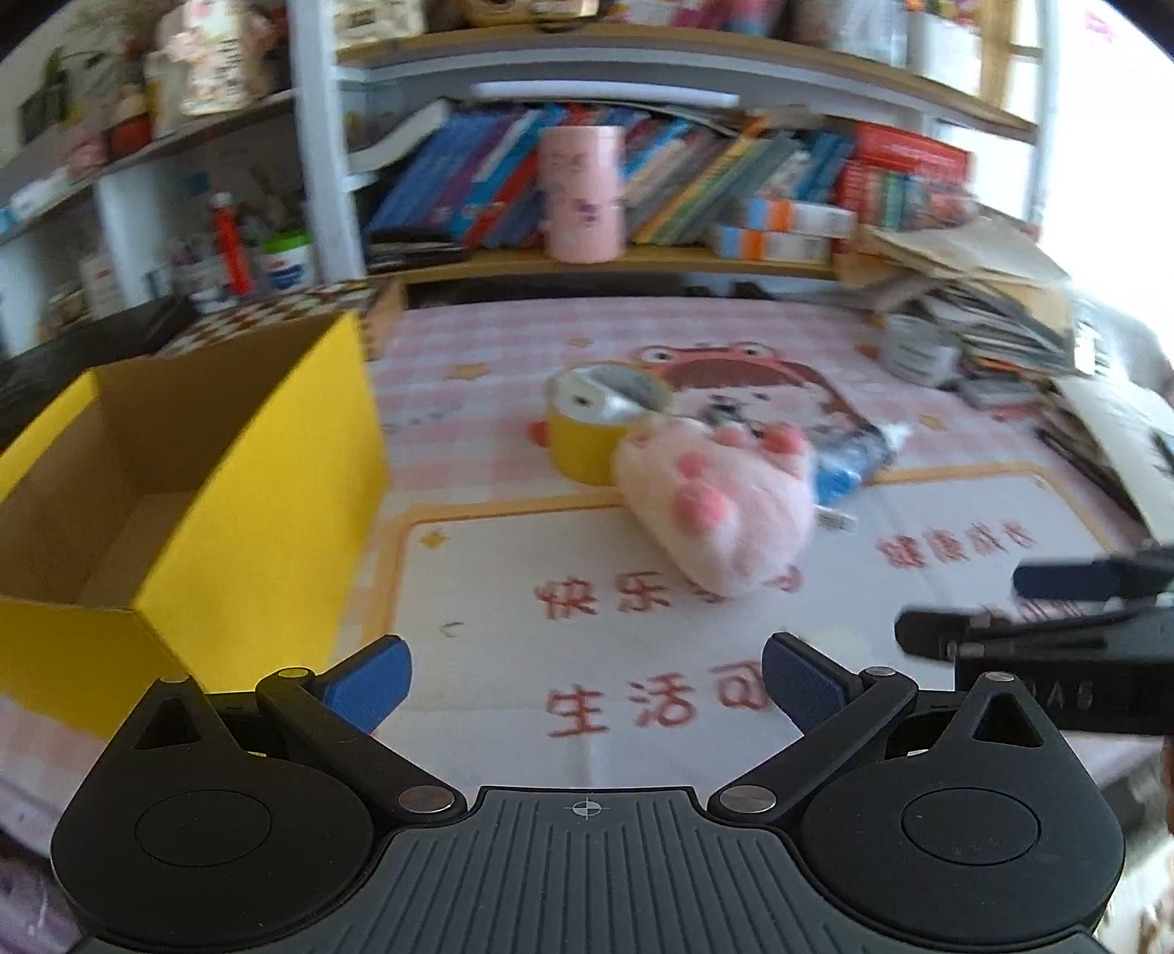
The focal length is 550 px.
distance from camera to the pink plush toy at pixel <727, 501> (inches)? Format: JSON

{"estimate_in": 8.8}

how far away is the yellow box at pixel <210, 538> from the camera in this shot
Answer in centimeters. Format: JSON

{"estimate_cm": 14.7}

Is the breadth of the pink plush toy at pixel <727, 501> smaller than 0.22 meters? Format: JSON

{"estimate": true}

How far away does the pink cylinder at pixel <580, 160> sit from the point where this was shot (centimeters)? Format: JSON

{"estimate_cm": 49.8}

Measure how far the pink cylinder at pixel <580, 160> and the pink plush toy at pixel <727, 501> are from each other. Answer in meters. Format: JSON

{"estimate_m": 0.460}

